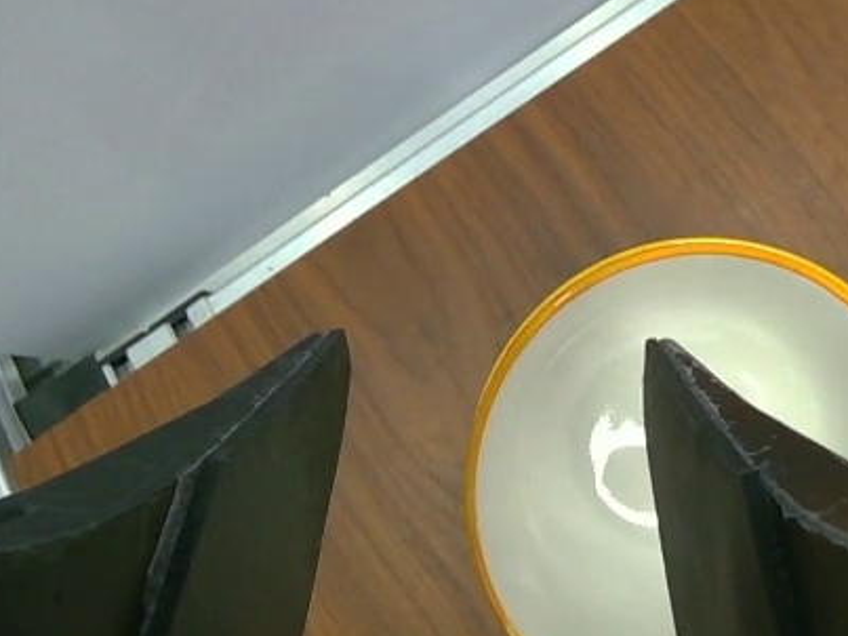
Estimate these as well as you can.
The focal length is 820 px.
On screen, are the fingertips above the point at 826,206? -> No.
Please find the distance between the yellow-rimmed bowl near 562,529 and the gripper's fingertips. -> Roughly 0.08 meters.
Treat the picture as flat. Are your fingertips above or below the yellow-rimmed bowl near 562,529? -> Above.
